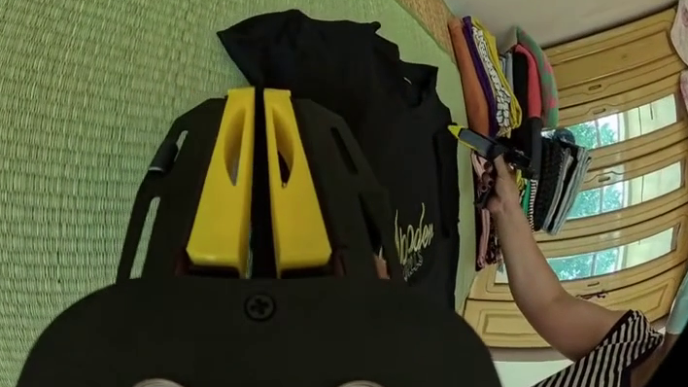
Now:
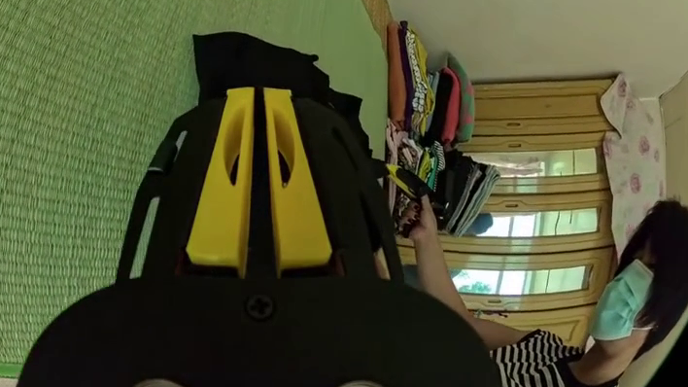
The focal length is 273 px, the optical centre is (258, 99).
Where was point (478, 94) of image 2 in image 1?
[554, 61]
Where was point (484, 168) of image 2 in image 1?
[575, 152]
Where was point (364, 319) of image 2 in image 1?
on the gripper
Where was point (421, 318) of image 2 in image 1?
on the gripper
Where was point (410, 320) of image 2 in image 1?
on the gripper
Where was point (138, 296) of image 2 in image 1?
on the gripper
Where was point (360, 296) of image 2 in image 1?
on the gripper
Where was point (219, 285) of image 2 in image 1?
on the gripper
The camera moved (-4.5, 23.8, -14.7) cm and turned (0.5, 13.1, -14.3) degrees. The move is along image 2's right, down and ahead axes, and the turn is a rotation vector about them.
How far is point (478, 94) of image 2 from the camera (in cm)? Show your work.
In image 1: (554, 61)
Lens distortion: too large to triangulate
Depth by eye ≈ 168.1 cm
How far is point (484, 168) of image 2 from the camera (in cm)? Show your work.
In image 1: (575, 152)
Lens distortion: too large to triangulate
Depth by eye ≈ 127.1 cm
